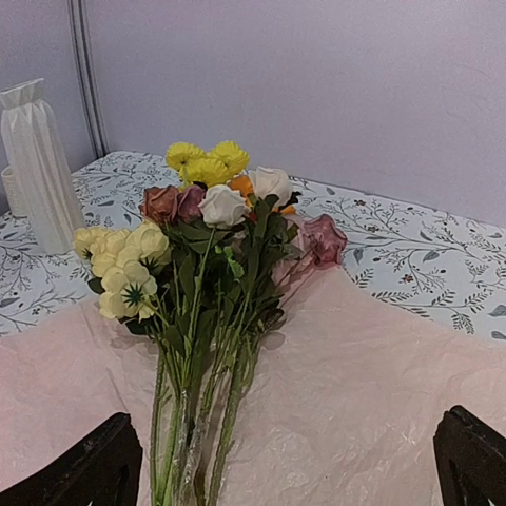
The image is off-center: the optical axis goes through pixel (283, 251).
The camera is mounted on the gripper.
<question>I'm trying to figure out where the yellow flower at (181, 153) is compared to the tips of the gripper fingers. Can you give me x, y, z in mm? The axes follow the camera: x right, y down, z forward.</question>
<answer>(-130, -176, 339)</answer>
